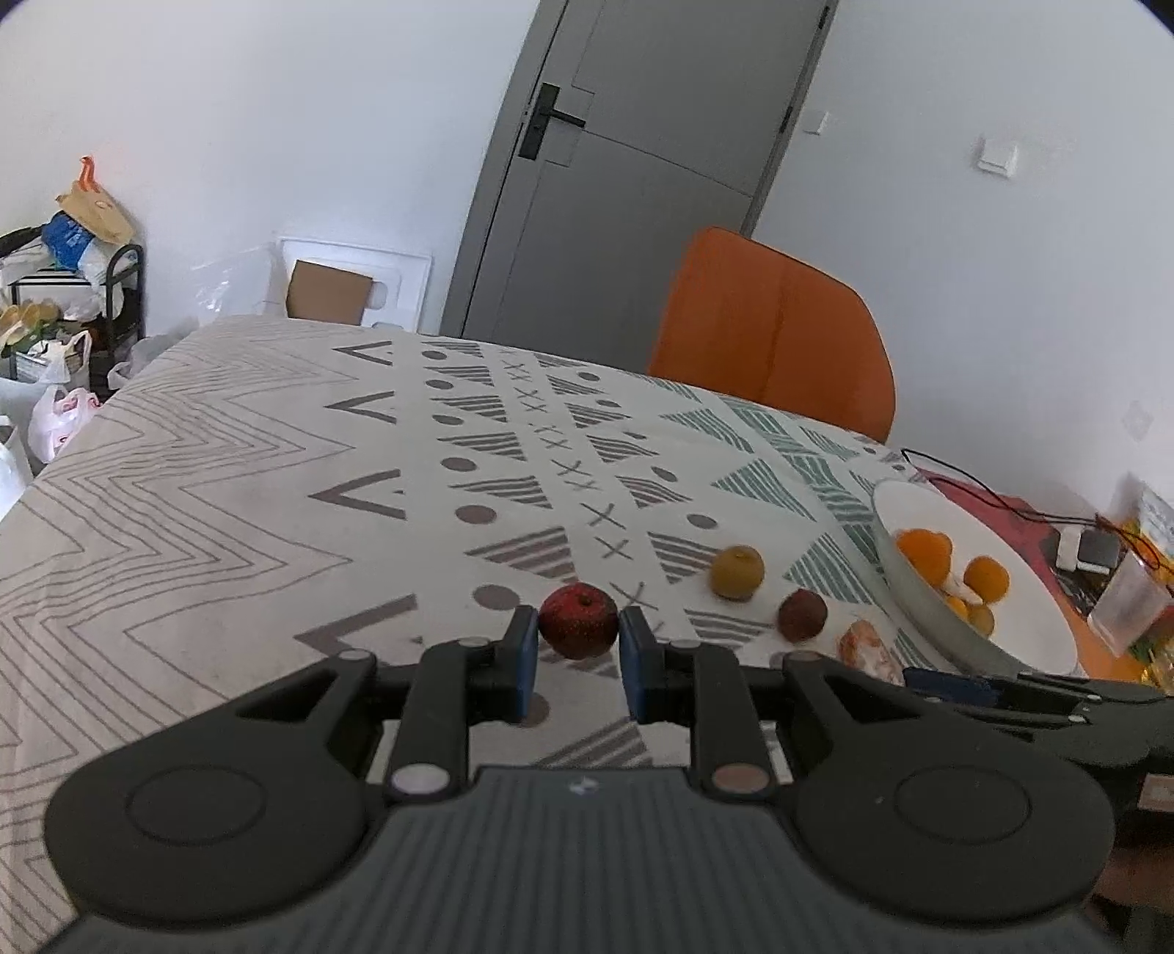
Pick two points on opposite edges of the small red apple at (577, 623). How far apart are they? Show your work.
Physical size ≈ 2.0 cm
Endpoints: (552, 646), (609, 596)
Size in pixels = √((609 - 552)² + (646 - 596)²) = 76 px
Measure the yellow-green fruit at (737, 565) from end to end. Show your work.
Physical size ≈ 2.6 cm
Endpoints: (734, 599), (740, 545)
Size in pixels = √((740 - 734)² + (599 - 545)²) = 54 px
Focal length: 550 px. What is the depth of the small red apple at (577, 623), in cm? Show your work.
Distance = focal length × physical size / size in pixels = 550 × 2.0 / 76 = 14.5 cm
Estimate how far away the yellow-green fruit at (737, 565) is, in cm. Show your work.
Distance = focal length × physical size / size in pixels = 550 × 2.6 / 54 = 26.5 cm
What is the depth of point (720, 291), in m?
0.692
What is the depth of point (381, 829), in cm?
4.9
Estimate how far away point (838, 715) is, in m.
0.071
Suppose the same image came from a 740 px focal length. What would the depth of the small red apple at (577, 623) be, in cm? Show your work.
Distance = focal length × physical size / size in pixels = 740 × 2.0 / 76 = 19.5 cm
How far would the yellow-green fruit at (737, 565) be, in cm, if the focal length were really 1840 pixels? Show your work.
Distance = focal length × physical size / size in pixels = 1840 × 2.6 / 54 = 88.6 cm
